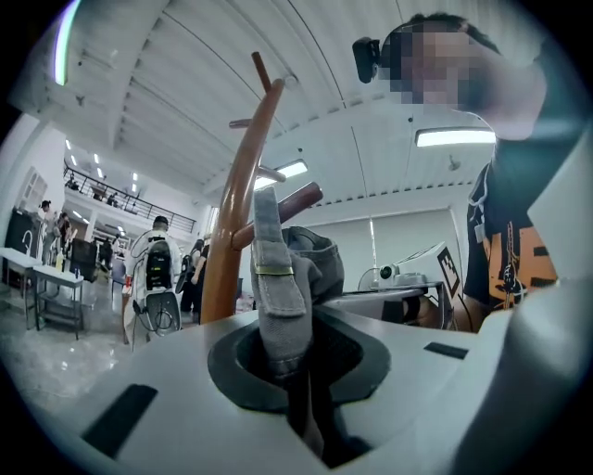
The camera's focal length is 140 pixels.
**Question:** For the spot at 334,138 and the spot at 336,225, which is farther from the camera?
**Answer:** spot at 336,225

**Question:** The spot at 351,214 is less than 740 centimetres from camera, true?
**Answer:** yes

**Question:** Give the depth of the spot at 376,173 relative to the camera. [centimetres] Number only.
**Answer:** 209

